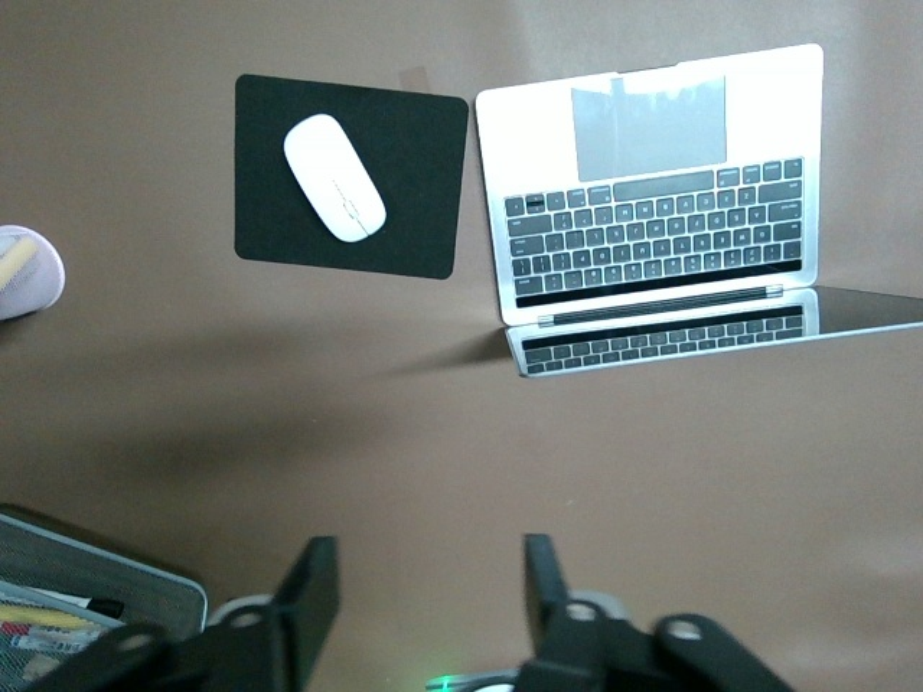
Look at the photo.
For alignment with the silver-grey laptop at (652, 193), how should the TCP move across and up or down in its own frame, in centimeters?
right: 18 cm and up: 18 cm

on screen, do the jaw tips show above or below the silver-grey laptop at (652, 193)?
below

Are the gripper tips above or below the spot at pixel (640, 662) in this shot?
above

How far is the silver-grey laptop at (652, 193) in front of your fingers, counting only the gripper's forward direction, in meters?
roughly 0.36 m

